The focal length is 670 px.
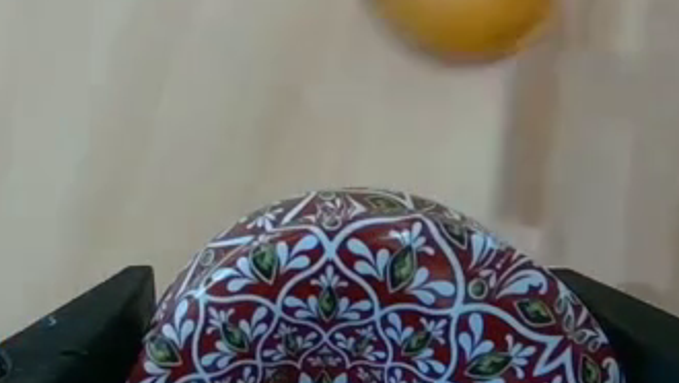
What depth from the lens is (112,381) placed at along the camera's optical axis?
0.085 meters

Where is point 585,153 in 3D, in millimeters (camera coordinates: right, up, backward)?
(139, 22, -391)

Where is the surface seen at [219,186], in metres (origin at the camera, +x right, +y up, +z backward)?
(-0.039, 0.002, -0.212)

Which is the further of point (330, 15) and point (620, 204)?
point (620, 204)

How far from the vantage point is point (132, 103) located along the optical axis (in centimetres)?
21.7

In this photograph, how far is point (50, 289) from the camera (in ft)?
0.648

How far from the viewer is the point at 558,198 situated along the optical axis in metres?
0.381

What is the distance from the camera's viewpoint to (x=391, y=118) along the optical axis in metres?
0.225

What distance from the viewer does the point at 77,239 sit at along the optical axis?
0.202 m

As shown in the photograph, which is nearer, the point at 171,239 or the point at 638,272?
the point at 171,239

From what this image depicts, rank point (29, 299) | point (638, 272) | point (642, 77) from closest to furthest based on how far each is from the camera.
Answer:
point (29, 299)
point (638, 272)
point (642, 77)

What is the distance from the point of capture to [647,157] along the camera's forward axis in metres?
0.393

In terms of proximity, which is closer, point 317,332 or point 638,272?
point 317,332

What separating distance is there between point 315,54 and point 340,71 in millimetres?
10

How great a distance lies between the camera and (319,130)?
0.221 meters

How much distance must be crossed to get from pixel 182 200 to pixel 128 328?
126mm

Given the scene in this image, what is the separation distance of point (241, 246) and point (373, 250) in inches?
0.58

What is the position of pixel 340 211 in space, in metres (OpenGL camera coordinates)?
(0.000, -0.002, -0.075)

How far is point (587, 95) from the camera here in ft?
1.316

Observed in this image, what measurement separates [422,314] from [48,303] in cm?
15.9

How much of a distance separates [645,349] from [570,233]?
0.307 m

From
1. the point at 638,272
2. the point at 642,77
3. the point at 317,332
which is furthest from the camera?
the point at 642,77
